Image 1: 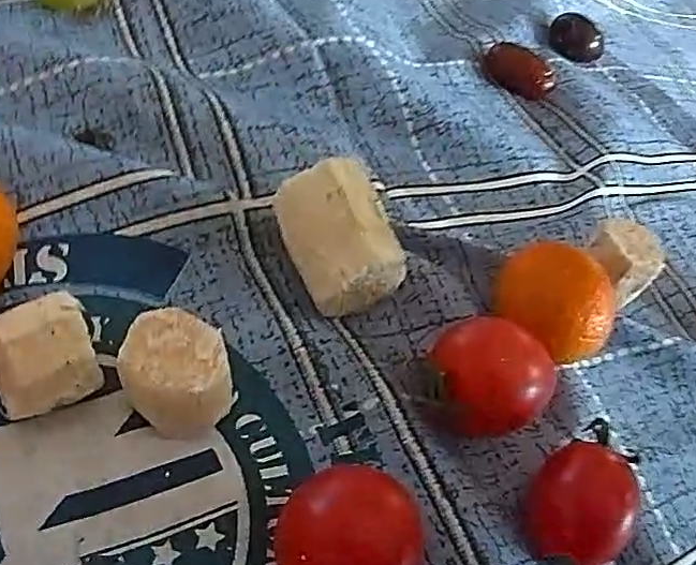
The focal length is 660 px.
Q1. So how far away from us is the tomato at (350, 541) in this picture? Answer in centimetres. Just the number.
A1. 12.4

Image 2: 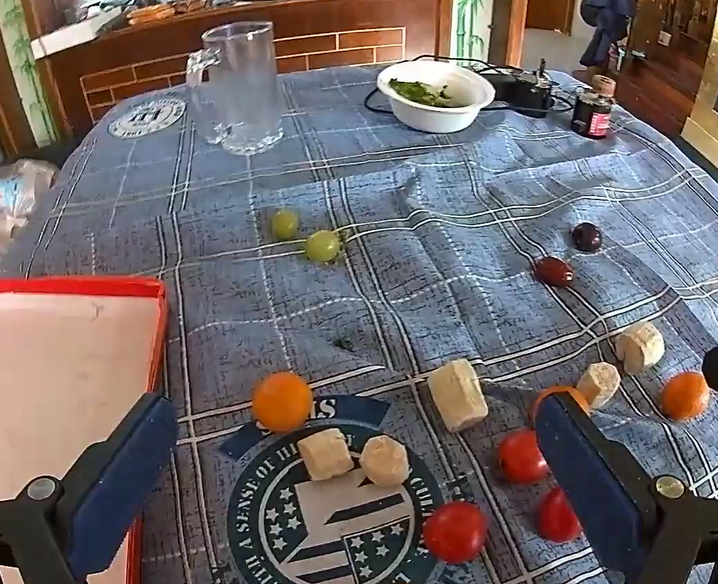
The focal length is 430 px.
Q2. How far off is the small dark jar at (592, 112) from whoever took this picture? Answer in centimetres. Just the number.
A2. 50.1

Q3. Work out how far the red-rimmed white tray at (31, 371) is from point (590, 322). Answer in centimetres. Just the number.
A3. 43.4

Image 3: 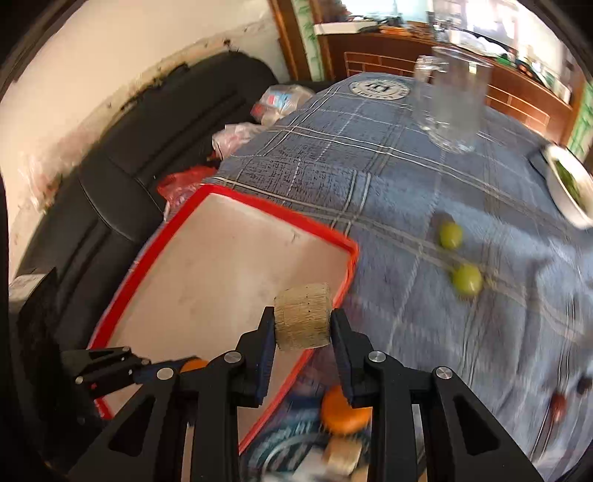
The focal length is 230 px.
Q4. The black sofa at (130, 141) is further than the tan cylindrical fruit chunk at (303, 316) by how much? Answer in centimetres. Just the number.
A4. 50.4

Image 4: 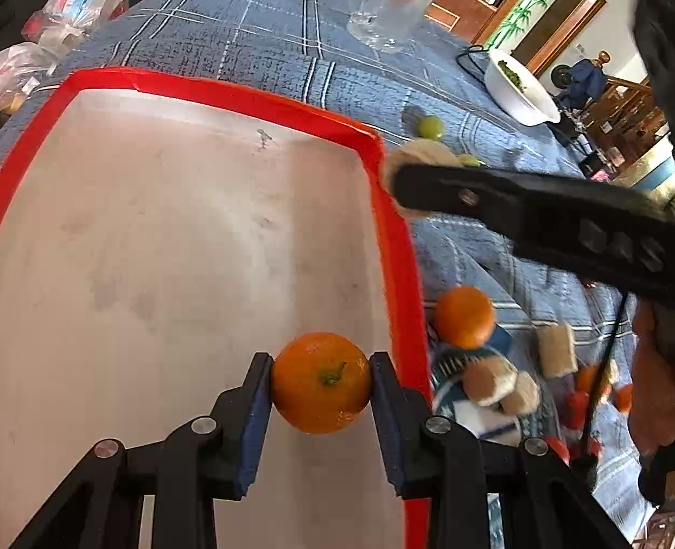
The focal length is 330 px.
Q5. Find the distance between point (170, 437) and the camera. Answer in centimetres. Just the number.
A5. 6.8

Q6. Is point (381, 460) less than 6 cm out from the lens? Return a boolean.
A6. false

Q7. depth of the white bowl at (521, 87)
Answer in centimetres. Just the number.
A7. 39.3

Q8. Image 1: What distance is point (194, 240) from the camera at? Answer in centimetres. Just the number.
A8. 18.7

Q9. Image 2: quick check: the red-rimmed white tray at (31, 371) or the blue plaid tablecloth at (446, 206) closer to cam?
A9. red-rimmed white tray

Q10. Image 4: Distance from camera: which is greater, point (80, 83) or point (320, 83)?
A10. point (320, 83)

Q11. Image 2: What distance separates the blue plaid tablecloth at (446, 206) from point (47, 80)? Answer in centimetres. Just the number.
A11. 131.4

